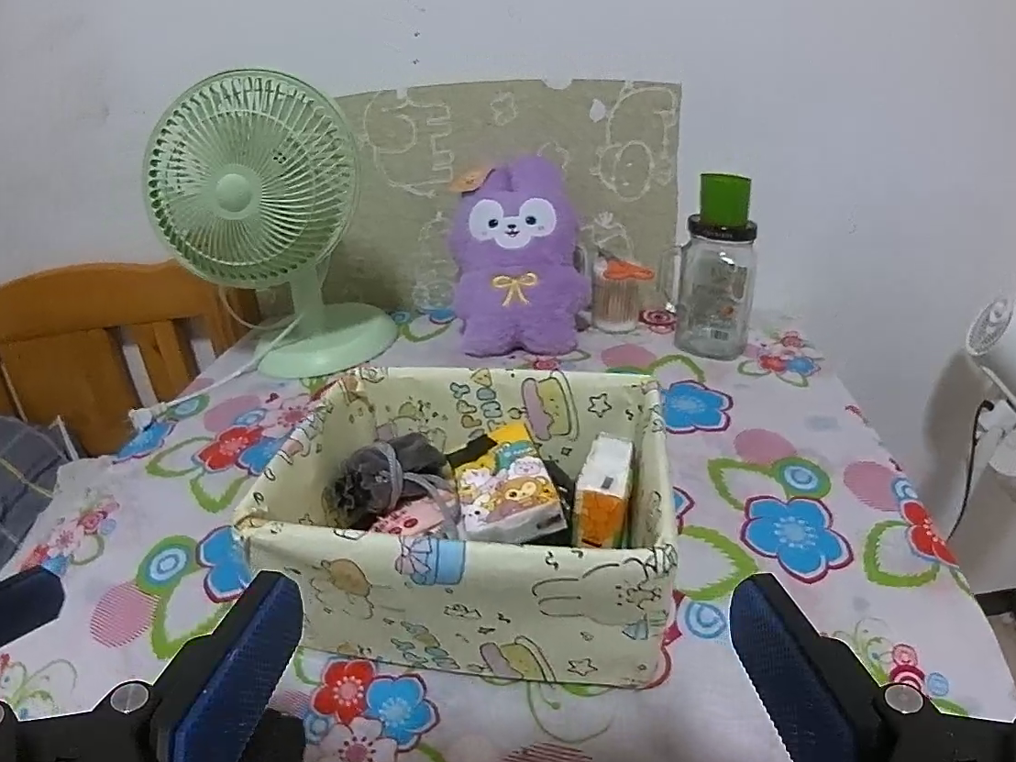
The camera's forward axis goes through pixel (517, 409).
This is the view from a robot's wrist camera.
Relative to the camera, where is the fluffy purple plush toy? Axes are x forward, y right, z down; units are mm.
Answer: 553, 7, -129
